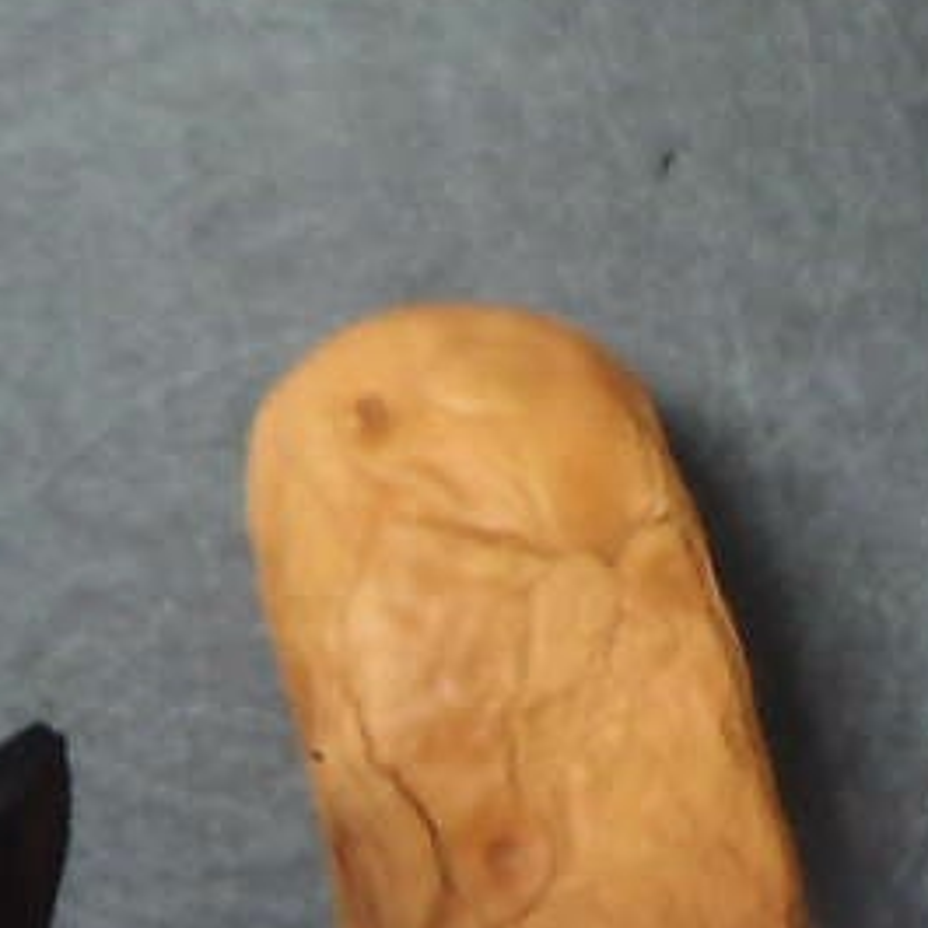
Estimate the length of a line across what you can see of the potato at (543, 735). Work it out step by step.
Physical size ≈ 4.4 cm
Endpoints: (316, 793), (747, 683)
Size in pixels = √((747 − 316)² + (793 − 683)²) = 445 px
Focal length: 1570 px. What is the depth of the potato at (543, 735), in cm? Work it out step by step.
Distance from the camera = focal length × physical size / size in pixels = 1570 × 4.4 / 445 = 15.5 cm
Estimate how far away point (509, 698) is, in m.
0.15
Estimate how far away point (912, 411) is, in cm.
20.7
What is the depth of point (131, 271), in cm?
21.4
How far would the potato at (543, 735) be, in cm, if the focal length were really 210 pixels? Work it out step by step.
Distance from the camera = focal length × physical size / size in pixels = 210 × 4.4 / 445 = 2.1 cm
